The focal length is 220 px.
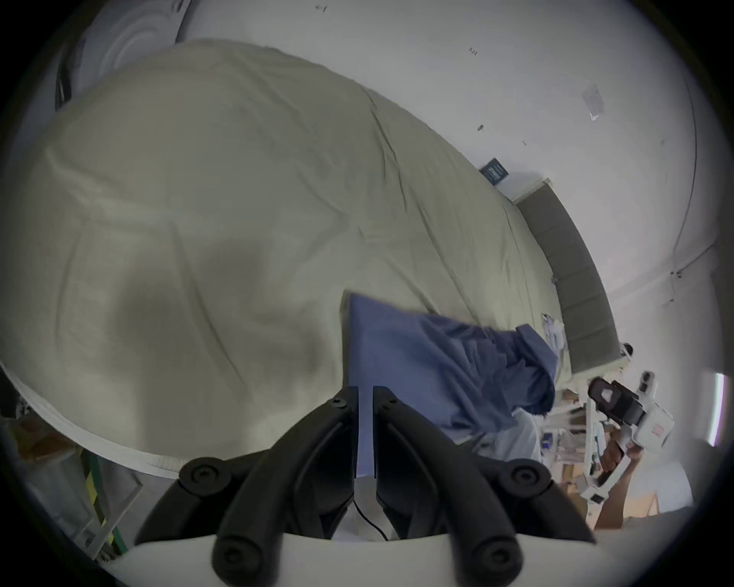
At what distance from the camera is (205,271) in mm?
136

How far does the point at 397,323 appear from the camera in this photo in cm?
21.3

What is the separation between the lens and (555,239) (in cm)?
89.5

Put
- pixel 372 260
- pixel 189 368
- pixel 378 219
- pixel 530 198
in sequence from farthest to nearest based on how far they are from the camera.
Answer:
pixel 530 198
pixel 378 219
pixel 372 260
pixel 189 368

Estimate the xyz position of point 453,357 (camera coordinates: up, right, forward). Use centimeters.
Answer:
(-7.2, 9.8, 22.9)

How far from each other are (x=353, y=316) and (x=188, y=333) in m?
0.137

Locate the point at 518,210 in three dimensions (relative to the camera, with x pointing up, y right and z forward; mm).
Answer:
(528, 957, 1090)

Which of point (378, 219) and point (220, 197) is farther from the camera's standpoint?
point (378, 219)

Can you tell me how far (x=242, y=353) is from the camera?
13.3cm

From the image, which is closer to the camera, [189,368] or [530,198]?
[189,368]

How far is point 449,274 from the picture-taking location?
0.319 m

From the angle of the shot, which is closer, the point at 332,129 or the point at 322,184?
the point at 322,184

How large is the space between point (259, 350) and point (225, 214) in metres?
0.124

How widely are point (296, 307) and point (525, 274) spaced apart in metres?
0.770

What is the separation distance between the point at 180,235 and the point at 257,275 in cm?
7.8

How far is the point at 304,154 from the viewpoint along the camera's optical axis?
24.3 cm

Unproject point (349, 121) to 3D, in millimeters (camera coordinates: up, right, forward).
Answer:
(353, -37, 351)

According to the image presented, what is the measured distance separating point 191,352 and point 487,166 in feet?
4.951

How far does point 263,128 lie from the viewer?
0.723 feet

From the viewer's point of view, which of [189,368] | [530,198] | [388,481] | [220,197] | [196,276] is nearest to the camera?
[388,481]

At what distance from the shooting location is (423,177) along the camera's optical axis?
416 millimetres

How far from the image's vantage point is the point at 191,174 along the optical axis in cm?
14.9

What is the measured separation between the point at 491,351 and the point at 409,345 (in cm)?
14.2
